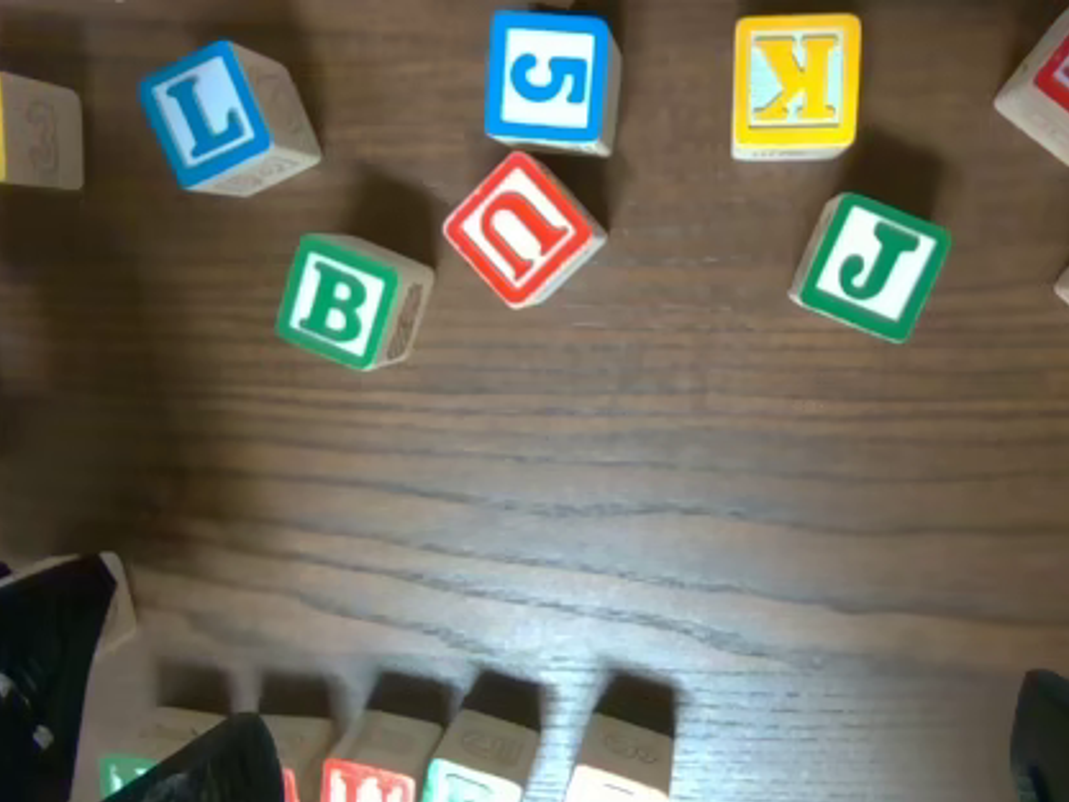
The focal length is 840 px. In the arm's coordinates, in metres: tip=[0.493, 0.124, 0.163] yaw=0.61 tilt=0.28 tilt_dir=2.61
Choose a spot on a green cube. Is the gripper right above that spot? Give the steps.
Green cube: at (875, 254)
Where the gripper would land: (686, 475)
Error right in the picture ≈ 0.048 m
Error up in the picture ≈ 0.065 m
Picture right, in the arm's axes = (cos(yaw), sin(yaw)) = (cos(0.61), sin(0.61)) = (0.820, 0.573)
Picture up, in the arm's axes = (-sin(yaw), cos(yaw)) = (-0.573, 0.820)
Move = error right · picture right + error up · picture up = 0.048 · (0.820, 0.573) + 0.065 · (-0.573, 0.820) = (0.002, 0.081) m
Goal = tip + move = (0.493, 0.124) + (0.002, 0.081) = (0.495, 0.205) m
Length of the move = √(0.002² + 0.081²) = 0.081 m
Lined up (within 0.02 m)? 0.081 ≥ 0.02, so no
